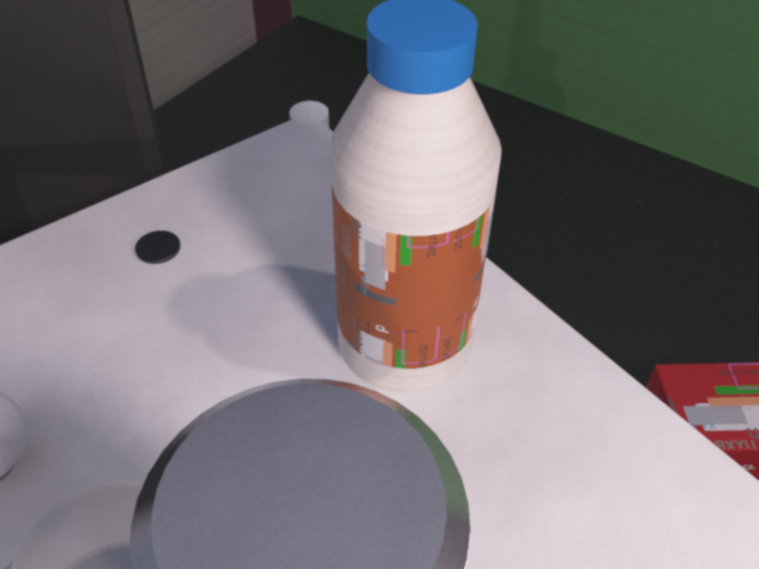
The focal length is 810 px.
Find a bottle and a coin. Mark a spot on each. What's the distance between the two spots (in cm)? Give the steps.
Bottle: at (413, 199), depth ≈ 23.2 cm
Coin: at (157, 247), depth ≈ 35.0 cm
Offset in the image plane ≈ 10.5 cm
Depth offset = 35.0 - 23.2 = 11.8 cm
Total distance = sqrt(offset in the image plane^2 + depth offset^2) = sqrt(10.5^2 + 11.8^2) = 15.8 cm
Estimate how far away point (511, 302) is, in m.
0.33
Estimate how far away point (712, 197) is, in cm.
87.8
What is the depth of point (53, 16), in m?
0.36
